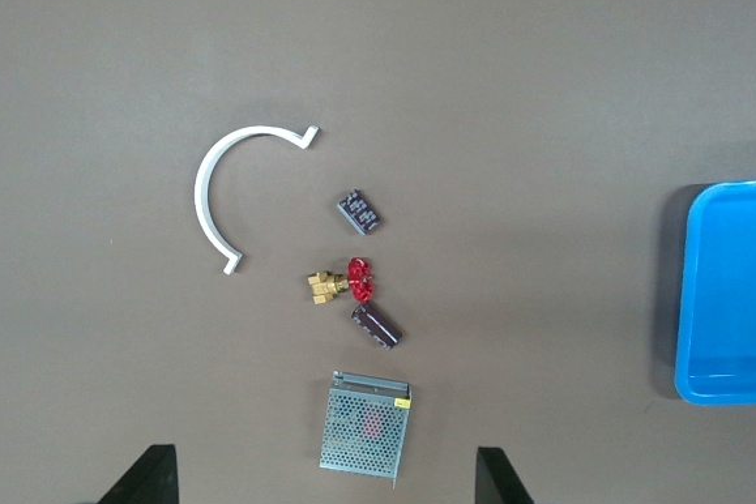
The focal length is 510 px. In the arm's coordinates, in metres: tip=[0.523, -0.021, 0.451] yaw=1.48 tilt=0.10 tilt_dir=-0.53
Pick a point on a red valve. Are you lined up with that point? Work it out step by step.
Red valve: at (361, 281)
Spot straight below the gripper: (365, 269)
Offset right in the picture: about -0.005 m
Offset up in the picture: about -0.011 m
Picture right, in the arm's axes = (cos(yaw), sin(yaw)) = (cos(1.48), sin(1.48)) = (0.091, 0.996)
Picture up, in the arm's axes = (-sin(yaw), cos(yaw)) = (-0.996, 0.091)
Move = offset right * picture right + offset up * picture up = -0.005 * (0.091, 0.996) + (-0.011) * (-0.996, 0.091) = (0.011, -0.006) m
New position = tip + move = (0.523, -0.021) + (0.011, -0.006) = (0.534, -0.027) m
Distance to move = sqrt(0.011^2 + (-0.006)^2) = 0.013 m
Lined up (within 0.02 m)? 0.013 < 0.02, so yes
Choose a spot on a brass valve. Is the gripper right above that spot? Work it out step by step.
Brass valve: at (325, 285)
Spot straight below the gripper: (365, 269)
Offset right in the picture: about -0.048 m
Offset up in the picture: about -0.018 m
Picture right, in the arm's axes = (cos(yaw), sin(yaw)) = (cos(1.48), sin(1.48)) = (0.091, 0.996)
Picture up, in the arm's axes = (-sin(yaw), cos(yaw)) = (-0.996, 0.091)
Move = offset right * picture right + offset up * picture up = -0.048 * (0.091, 0.996) + (-0.018) * (-0.996, 0.091) = (0.014, -0.049) m
New position = tip + move = (0.523, -0.021) + (0.014, -0.049) = (0.537, -0.070) m
Distance to move = sqrt(0.014^2 + (-0.049)^2) = 0.051 m
Lined up (within 0.02 m)? 0.051 >= 0.02, so no
